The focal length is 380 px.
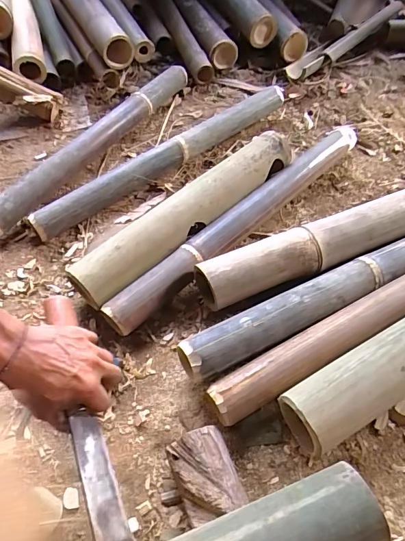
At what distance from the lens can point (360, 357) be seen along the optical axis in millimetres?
499

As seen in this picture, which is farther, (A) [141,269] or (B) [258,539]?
(A) [141,269]

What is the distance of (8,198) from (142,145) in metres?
0.324

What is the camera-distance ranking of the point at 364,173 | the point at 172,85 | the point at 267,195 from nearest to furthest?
the point at 267,195 < the point at 364,173 < the point at 172,85

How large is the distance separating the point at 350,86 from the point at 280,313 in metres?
0.820

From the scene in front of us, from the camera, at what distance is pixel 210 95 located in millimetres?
1019

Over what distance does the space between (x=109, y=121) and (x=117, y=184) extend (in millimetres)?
190

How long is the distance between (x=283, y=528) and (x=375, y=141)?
0.861 m

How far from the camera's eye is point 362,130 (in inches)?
36.99

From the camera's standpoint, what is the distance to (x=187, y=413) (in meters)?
0.533

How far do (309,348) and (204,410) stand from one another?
6.65 inches

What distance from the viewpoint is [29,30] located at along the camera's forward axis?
41.76 inches

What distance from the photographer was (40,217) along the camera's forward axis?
0.693m

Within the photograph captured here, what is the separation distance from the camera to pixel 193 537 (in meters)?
0.366

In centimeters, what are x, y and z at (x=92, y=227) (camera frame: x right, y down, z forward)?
(-21.3, -8.3, 74.3)

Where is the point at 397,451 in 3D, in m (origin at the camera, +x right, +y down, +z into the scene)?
(0.253, 0.236, 0.500)

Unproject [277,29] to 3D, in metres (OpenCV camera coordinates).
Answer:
(0.204, -0.654, 1.043)

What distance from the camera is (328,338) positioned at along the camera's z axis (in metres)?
0.536

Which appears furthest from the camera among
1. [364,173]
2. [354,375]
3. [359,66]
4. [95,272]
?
[359,66]

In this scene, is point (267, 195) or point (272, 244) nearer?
point (272, 244)

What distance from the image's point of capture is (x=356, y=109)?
1.022 m

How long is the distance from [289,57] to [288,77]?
0.069 metres

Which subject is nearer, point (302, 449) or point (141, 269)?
point (302, 449)
